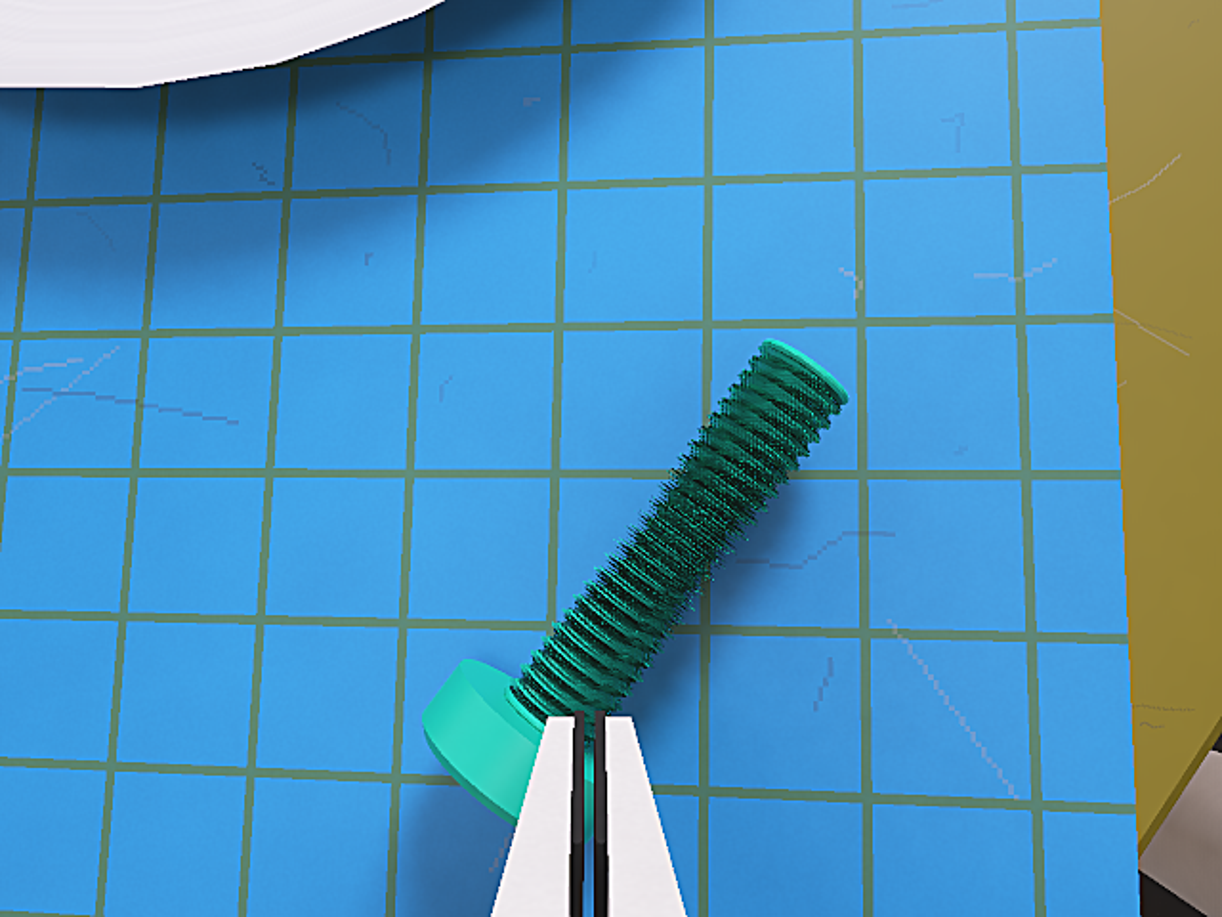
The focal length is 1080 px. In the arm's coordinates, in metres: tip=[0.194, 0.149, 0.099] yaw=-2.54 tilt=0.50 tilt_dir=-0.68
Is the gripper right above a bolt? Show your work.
Bolt: at (642, 591)
Where the gripper would land: (653, 703)
Gap right in the picture ≈ 0.000 m
Gap up in the picture ≈ 0.018 m
Picture right, in the arm's axes = (cos(yaw), sin(yaw)) = (cos(-2.54), sin(-2.54)) = (-0.824, -0.566)
Picture up, in the arm's axes = (-sin(yaw), cos(yaw)) = (0.566, -0.824)
Move = gap right * picture right + gap up * picture up = 0.000 * (-0.824, -0.566) + 0.018 * (0.566, -0.824) = (0.010, -0.015) m
Goal = tip + move = (0.194, 0.149) + (0.010, -0.015) = (0.204, 0.134) m
Distance to move = sqrt(0.010^2 + (-0.015)^2) = 0.018 m
Lined up (within 0.02 m)? 0.018 < 0.02, so yes
